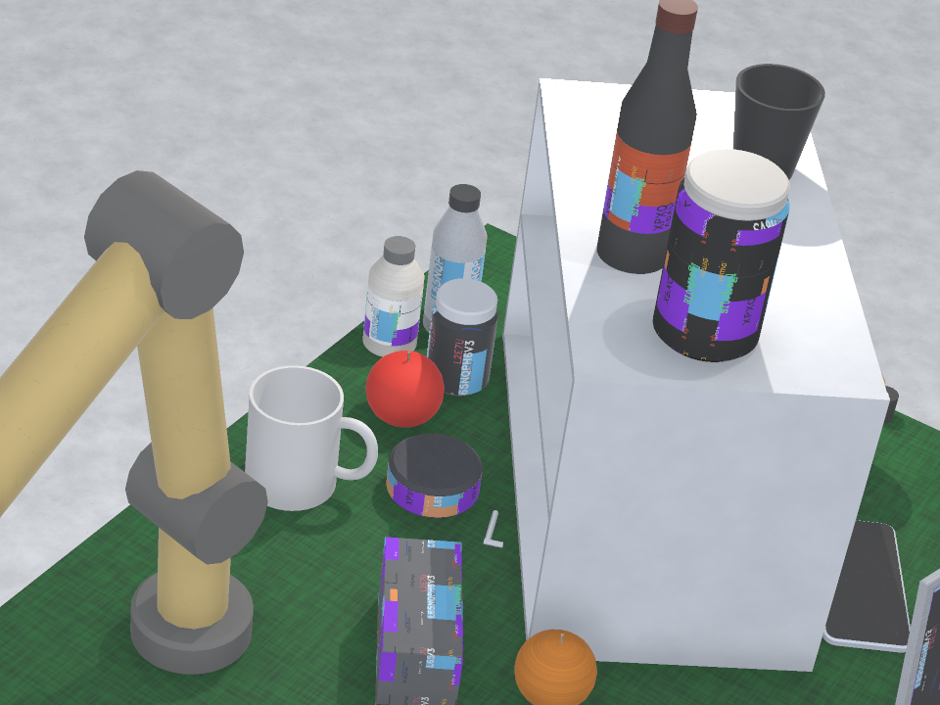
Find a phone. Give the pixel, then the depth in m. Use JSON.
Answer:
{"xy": [869, 593], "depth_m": 1.936}

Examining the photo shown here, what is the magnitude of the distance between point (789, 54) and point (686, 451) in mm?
3050

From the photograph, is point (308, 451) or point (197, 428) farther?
point (308, 451)

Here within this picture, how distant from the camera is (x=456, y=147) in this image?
13.789 feet

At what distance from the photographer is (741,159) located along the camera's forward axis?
1.65 m

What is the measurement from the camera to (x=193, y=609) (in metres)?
1.76

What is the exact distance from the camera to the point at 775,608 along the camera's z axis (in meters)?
1.82

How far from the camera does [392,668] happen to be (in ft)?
5.71

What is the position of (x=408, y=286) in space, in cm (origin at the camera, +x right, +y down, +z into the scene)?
(-5.9, -6.3, 209.7)

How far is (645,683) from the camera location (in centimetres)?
183.1

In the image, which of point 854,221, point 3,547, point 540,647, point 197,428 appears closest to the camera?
point 197,428

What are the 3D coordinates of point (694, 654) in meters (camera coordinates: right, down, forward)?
(0.189, 0.255, 1.846)

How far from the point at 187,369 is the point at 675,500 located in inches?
16.12

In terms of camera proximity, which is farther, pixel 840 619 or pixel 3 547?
pixel 3 547

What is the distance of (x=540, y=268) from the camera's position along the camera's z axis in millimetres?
2023

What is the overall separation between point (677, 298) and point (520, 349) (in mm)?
505

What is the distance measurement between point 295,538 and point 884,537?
0.54m

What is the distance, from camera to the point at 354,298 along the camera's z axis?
3.79 m
